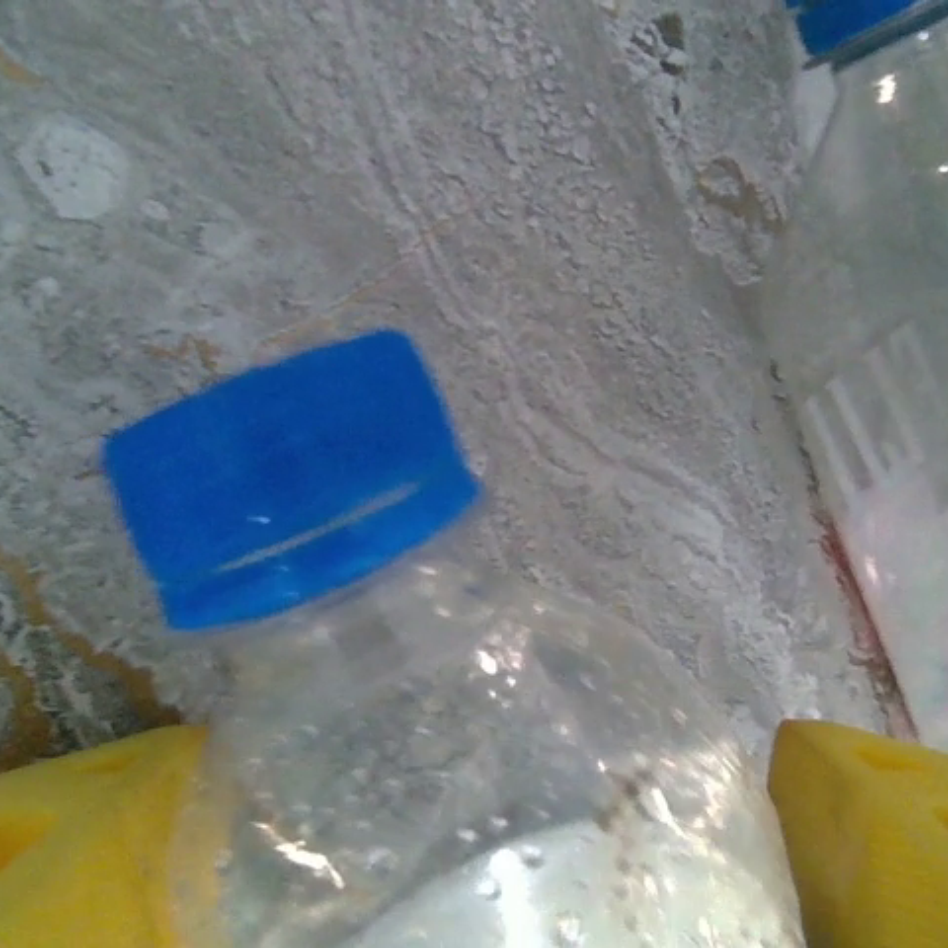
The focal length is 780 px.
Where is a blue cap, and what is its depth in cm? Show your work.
Location: (269, 488)
Endpoints: (137, 546), (447, 413)
Size in pixels = sqrt((447 - 137)^2 + (546 - 413)^2) = 337 px
Real size ≈ 4.0 cm
Distance from the camera = focal length * real size / size in pixels = 780 * 4.0 / 337 = 9.3 cm
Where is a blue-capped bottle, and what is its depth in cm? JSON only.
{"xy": [455, 759], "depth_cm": 10.7}
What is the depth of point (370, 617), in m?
0.101
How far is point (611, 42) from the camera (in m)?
0.110
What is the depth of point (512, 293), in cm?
10.6
